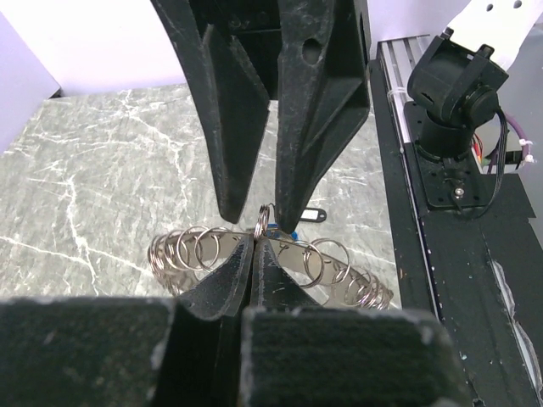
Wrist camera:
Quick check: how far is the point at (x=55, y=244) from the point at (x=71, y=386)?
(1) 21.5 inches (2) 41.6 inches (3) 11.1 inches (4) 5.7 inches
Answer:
1
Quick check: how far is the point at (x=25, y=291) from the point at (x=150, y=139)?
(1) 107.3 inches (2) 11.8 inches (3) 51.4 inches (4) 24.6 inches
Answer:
2
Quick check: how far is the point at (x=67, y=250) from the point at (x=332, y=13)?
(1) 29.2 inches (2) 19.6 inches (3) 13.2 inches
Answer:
2
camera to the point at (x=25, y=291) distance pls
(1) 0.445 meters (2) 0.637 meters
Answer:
1
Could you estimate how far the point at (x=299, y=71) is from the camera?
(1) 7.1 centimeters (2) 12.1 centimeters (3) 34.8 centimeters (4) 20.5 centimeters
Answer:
2
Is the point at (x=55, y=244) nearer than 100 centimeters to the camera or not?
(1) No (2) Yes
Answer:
2
